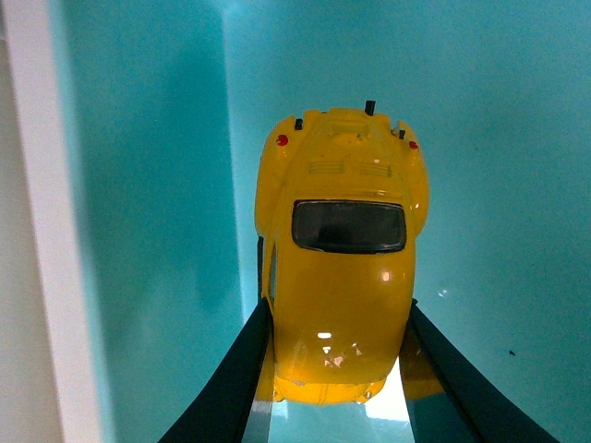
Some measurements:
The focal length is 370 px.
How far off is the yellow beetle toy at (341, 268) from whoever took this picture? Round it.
~8cm
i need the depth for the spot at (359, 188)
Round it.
~8cm
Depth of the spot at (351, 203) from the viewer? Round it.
~8cm
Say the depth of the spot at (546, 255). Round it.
~18cm
